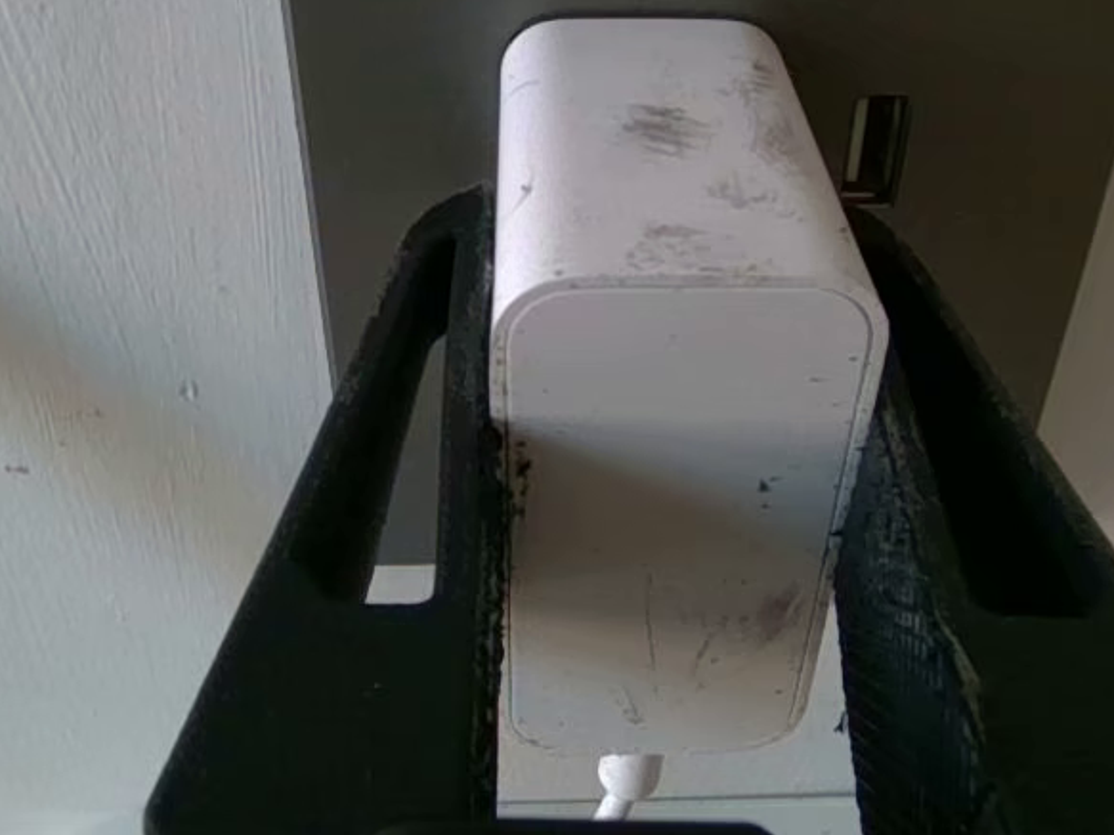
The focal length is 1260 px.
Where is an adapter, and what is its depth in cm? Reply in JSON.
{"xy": [679, 352], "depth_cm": 9.4}
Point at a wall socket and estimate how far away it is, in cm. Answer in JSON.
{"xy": [1004, 100], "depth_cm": 12.8}
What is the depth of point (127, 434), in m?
0.159
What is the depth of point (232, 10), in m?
0.130
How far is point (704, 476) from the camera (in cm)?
10.1
